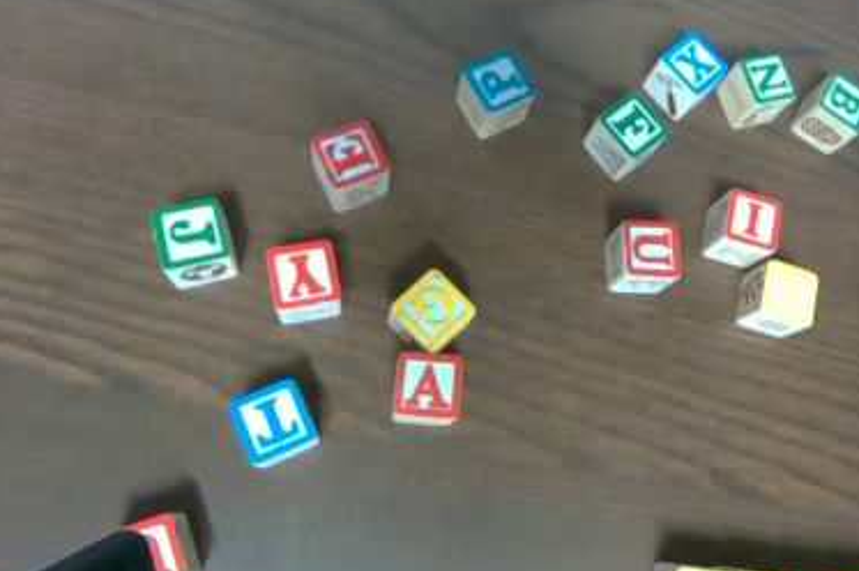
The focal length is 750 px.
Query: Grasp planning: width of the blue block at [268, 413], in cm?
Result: approximately 3.0 cm
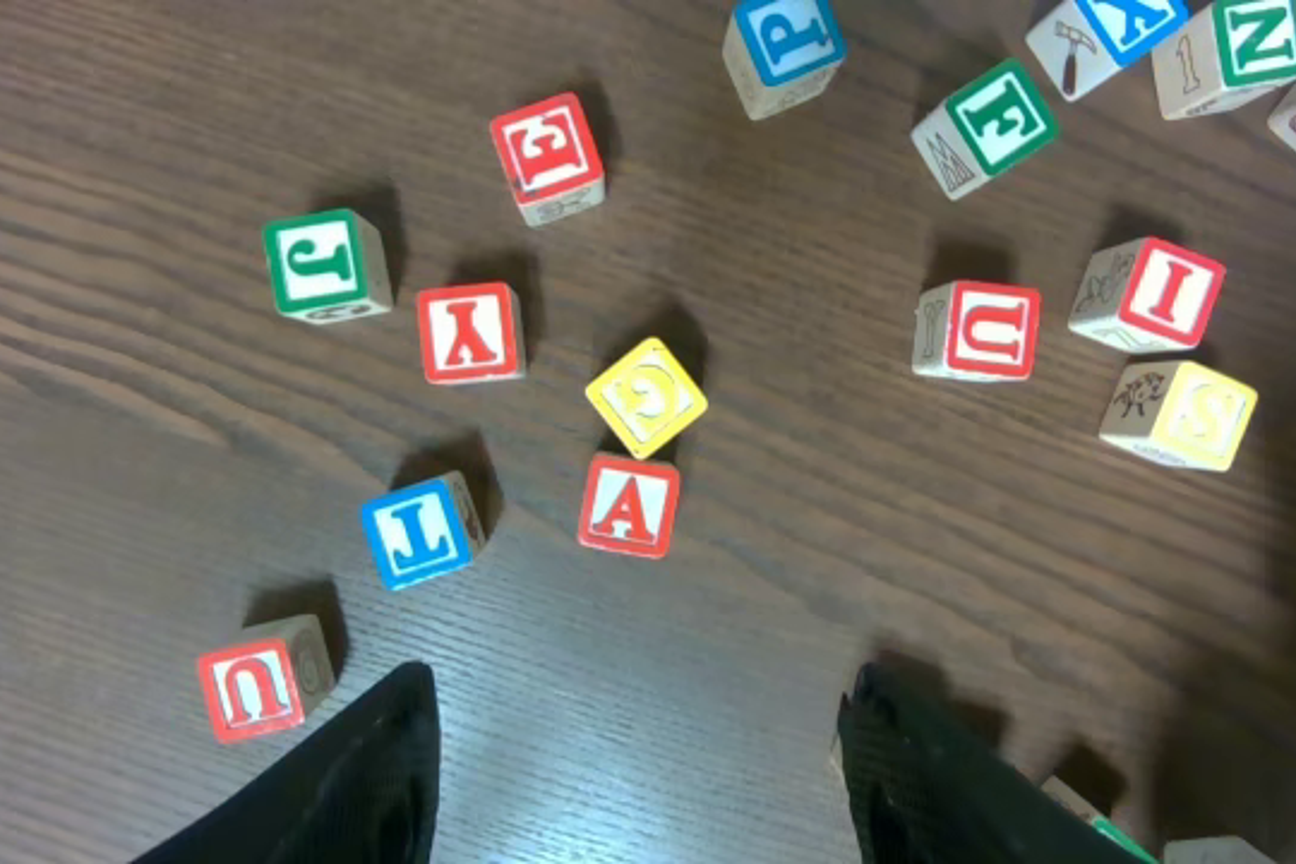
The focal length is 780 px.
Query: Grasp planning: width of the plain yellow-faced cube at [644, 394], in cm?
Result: approximately 3.1 cm
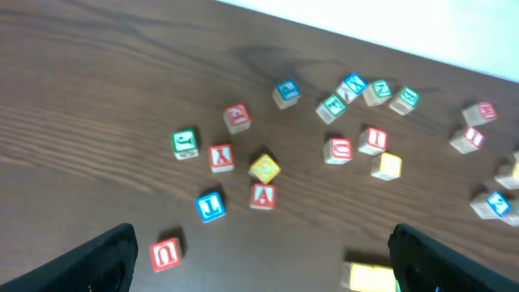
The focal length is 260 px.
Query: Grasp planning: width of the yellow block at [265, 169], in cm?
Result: approximately 3.3 cm
